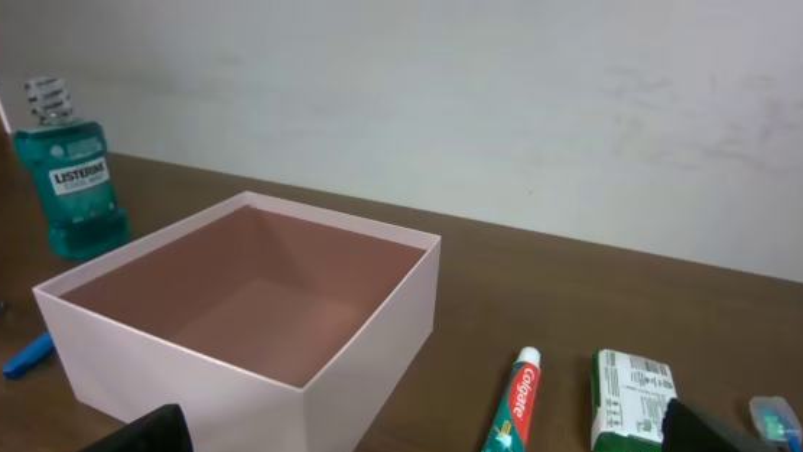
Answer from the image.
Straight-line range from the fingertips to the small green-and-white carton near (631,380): 11.2 in.
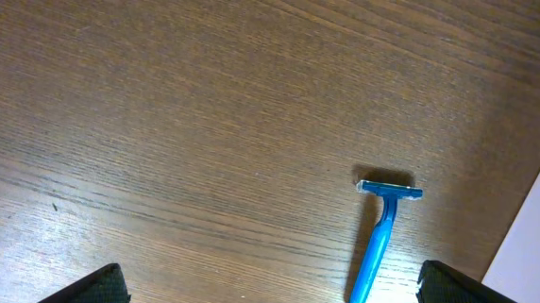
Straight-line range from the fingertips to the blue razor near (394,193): 5.4 in.
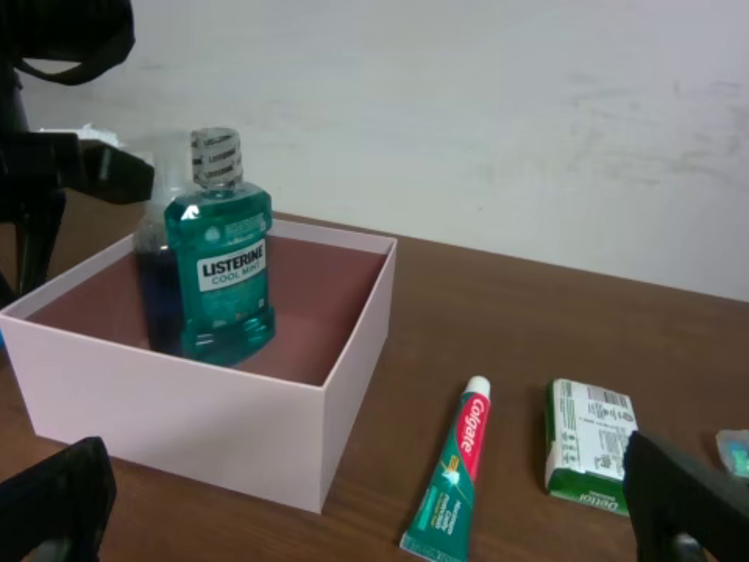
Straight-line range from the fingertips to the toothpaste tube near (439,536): 7.9 in.
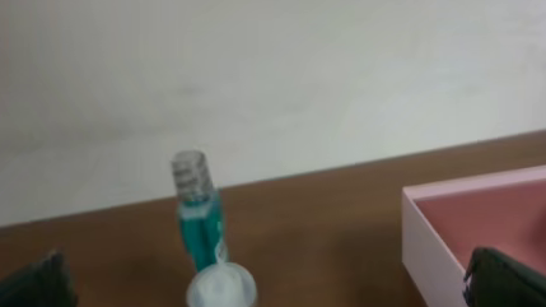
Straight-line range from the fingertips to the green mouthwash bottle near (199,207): 10.7 in.
